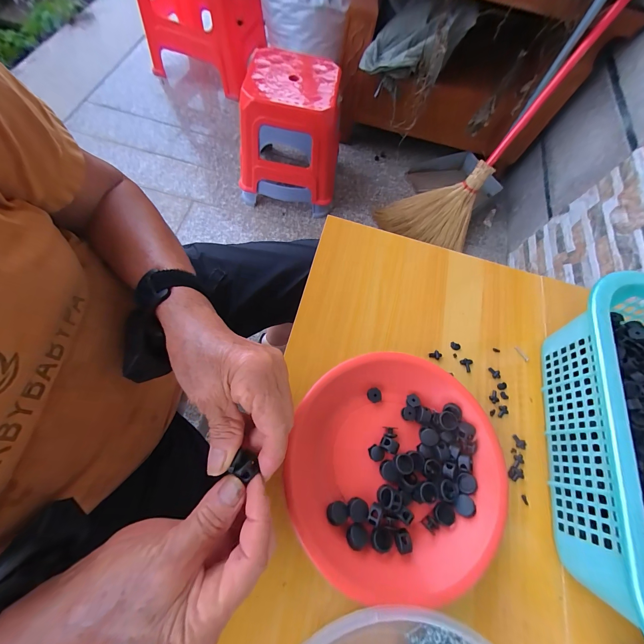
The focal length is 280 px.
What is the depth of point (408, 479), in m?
0.242
